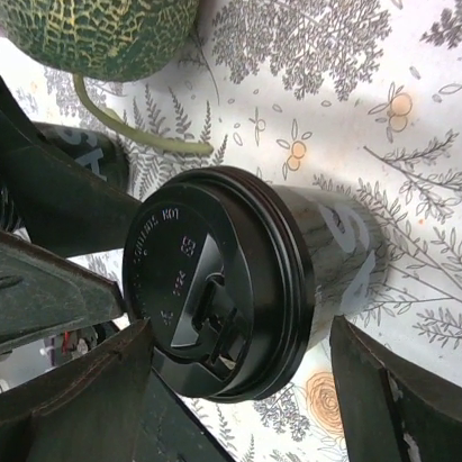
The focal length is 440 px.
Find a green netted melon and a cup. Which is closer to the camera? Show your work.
Green netted melon: at (88, 32), depth ≈ 21.1 cm
Cup: at (223, 296), depth ≈ 14.7 cm
Depths: 14.7 < 21.1
Answer: cup
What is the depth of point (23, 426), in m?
0.065
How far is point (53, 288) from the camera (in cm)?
15.2
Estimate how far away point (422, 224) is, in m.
0.201
